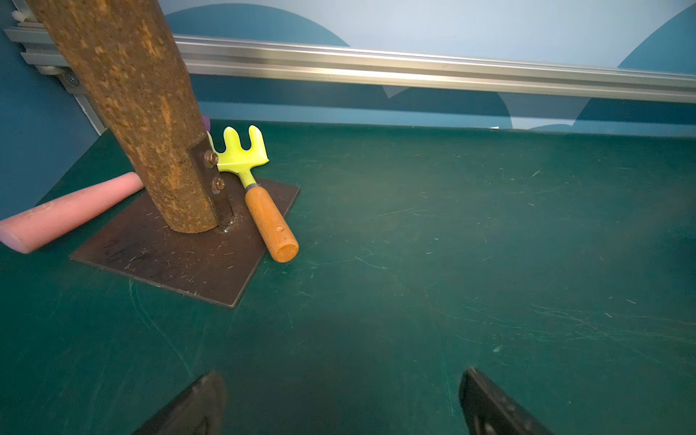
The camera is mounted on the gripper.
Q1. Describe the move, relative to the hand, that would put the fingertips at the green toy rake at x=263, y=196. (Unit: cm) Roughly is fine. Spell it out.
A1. Left by eight centimetres, then up by one centimetre, then forward by fifteen centimetres.

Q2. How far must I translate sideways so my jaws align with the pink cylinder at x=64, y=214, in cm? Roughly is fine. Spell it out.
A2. Left by twenty-three centimetres.

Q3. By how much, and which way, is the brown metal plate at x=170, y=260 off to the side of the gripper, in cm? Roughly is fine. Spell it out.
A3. Left by fifteen centimetres.

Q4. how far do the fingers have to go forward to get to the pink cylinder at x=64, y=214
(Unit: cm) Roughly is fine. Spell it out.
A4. Twelve centimetres.

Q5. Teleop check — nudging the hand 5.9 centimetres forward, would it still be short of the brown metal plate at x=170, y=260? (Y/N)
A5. Y.

